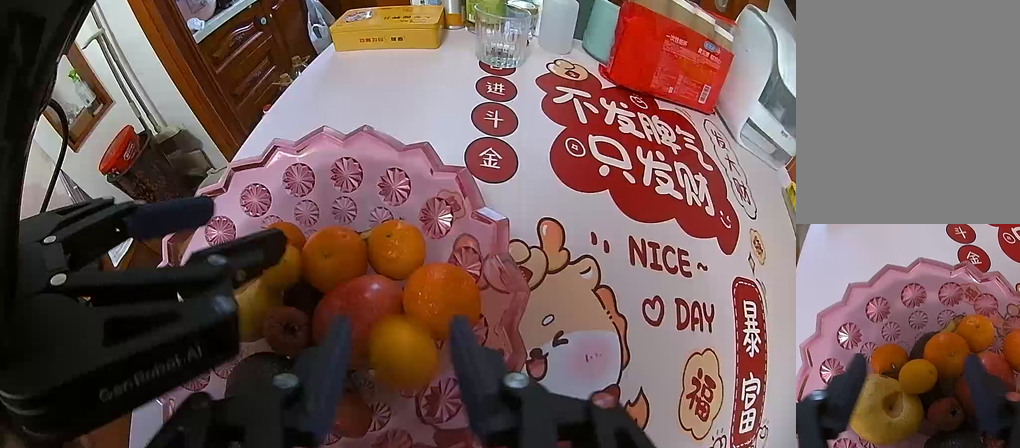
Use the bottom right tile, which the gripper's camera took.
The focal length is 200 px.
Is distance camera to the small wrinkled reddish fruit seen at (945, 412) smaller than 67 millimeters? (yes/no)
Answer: No.
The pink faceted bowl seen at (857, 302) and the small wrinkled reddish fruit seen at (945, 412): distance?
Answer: 139 millimeters.
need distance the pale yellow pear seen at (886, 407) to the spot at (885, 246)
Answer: 258 millimeters.
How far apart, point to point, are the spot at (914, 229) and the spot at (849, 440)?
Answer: 338 millimeters.
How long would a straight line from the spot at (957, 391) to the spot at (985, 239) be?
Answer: 278 millimeters.
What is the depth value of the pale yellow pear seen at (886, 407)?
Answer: 158 millimeters.
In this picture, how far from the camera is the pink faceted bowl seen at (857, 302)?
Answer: 202 millimeters.
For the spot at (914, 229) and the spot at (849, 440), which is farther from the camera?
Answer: The spot at (914, 229).
